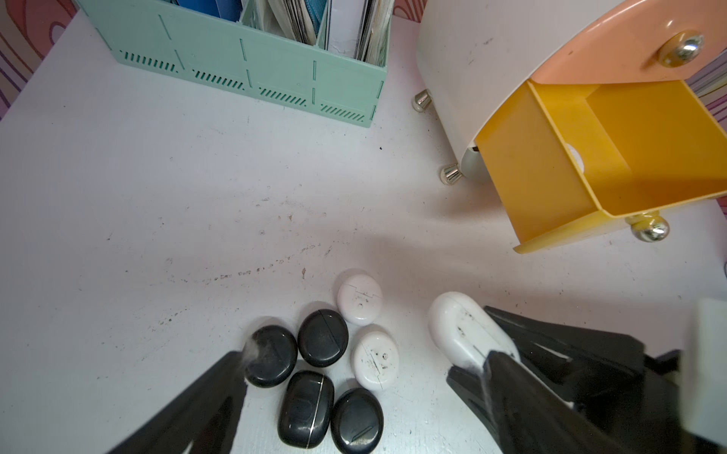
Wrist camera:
(1) From where this photo was taken, how far away is the surface at (x=207, y=146)?
1: 71.0 cm
2: 108.4 cm
3: 46.5 cm
4: 30.4 cm
Solution: 4
(2) Between the surface at (x=627, y=42) and the surface at (x=541, y=420), what's closest to the camera?
1: the surface at (x=541, y=420)
2: the surface at (x=627, y=42)
Solution: 1
(3) Need depth of the surface at (x=617, y=145) from the camera.
1: 32.1 cm
2: 14.9 cm
3: 69.1 cm
Solution: 1
(4) Looking at this photo, what's the depth of the surface at (x=238, y=438)?
1: 7.4 cm
2: 15.2 cm
3: 21.9 cm
4: 10.6 cm
Solution: 3
